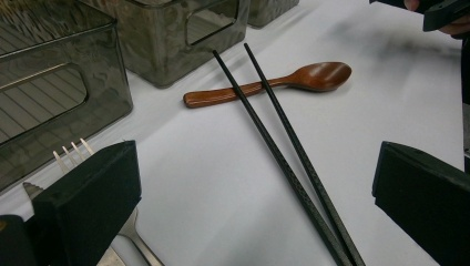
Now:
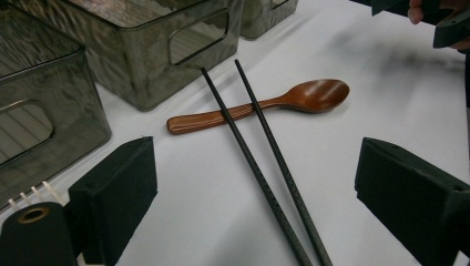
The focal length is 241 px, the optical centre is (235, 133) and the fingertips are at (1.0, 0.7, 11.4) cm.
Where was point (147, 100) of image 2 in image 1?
[165, 78]
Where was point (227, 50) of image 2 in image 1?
[236, 36]
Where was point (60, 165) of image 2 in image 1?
[88, 132]
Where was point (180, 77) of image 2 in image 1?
[193, 58]
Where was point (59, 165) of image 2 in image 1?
[87, 132]
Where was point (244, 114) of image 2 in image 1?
[254, 91]
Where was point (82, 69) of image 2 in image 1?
[113, 42]
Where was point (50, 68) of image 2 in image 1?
[86, 37]
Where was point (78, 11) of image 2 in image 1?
out of view
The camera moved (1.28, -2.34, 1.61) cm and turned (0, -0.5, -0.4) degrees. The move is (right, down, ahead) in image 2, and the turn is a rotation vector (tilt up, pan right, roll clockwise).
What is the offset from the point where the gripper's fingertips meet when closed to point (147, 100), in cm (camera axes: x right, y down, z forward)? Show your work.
In image 1: (165, 78)
Lens distortion: small
With the camera's turn undone = (165, 78) rotated by (0, 0.5, 0.4) degrees = (168, 78)
Parallax in y = 78 - 100 = -22 px
Pixels from centre = 78 - 133 = -55 px
Depth = (focal length * move down - pixels from centre * move ahead) / parallax = (241 * (-2.34) - (-55) * 1.61) / (-22) = (-563.94 - (-88.55)) / (-22) = -475.39 / (-22) = 21.6 cm
Right of the camera = (x - centre x) * depth / focal length = (147 - 235) * 21.6 / 241 = -7.9 cm
Down from the camera = (y - centre y) * depth / focal length = (100 - 133) * 21.6 / 241 = -3.0 cm
From the fingertips = (right, down, depth) - fingertips = (-7.9, -3.0, 21.6) - (1.0, 0.7, 11.4) = (-8.9, -3.7, 10.2) cm
If I closed now, would that point be between the fingertips? no
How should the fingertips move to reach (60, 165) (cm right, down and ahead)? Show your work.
In image 1: (88, 132)
Lens distortion: small
With the camera's turn undone = (88, 132) rotated by (0, 0.5, 0.4) degrees = (91, 131)
Parallax in y = 131 - 165 = -34 px
Pixels from centre = 131 - 133 = -2 px
Depth = (focal length * move down - pixels from centre * move ahead) / parallax = (241 * (-2.34) - (-2) * 1.61) / (-34) = (-563.94 - (-3.22)) / (-34) = -560.72 / (-34) = 16.5 cm
Right of the camera: about -12.1 cm
Down from the camera: about 2.3 cm
From the fingertips = (right, down, depth) - fingertips = (-12.1, 2.3, 16.5) - (1.0, 0.7, 11.4) = (-13.1, 1.6, 5.1) cm
If I closed now, would that point be between the fingertips? no
